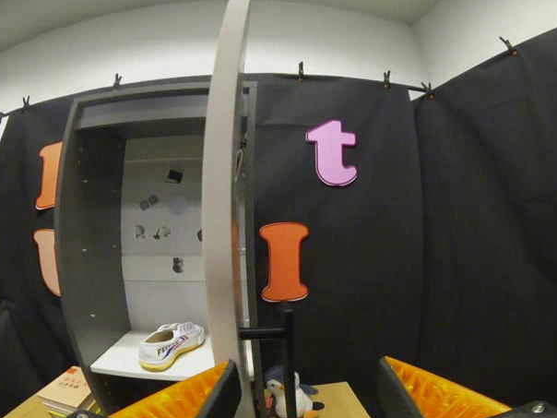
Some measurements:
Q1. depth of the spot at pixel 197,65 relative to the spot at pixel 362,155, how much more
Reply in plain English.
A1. Around 26.0 cm, I think.

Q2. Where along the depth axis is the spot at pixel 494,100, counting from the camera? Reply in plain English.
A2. 73.9 cm, roughly.

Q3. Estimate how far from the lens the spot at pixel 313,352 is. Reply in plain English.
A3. 89.7 cm from the camera.

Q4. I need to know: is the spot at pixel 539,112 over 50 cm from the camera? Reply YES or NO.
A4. YES.

